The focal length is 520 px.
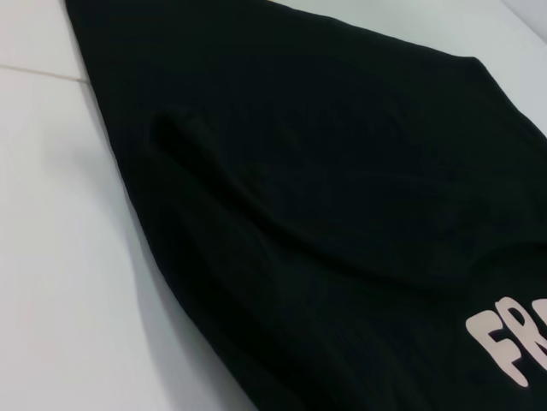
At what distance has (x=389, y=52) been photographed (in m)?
0.55

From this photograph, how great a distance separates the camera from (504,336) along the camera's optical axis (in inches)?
12.87

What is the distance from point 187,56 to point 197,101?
4.6 centimetres

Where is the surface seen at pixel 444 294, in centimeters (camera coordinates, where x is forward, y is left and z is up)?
(32.6, -11.0, -5.3)

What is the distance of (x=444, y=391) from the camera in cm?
27.6

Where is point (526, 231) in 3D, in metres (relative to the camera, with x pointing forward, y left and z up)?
(0.428, -0.210, -0.019)

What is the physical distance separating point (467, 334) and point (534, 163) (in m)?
0.29

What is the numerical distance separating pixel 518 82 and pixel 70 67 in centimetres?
63.4

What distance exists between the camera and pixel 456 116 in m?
0.53

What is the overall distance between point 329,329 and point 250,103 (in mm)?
182

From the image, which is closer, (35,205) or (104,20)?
(35,205)

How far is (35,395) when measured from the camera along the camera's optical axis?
183 millimetres

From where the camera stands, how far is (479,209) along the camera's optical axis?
41.8 centimetres

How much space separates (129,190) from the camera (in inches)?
10.53

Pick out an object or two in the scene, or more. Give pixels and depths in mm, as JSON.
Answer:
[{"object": "fabric", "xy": [325, 197], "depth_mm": 340}]

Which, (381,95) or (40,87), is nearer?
(40,87)

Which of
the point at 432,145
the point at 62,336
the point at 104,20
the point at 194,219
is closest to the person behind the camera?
the point at 62,336

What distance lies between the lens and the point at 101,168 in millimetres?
270
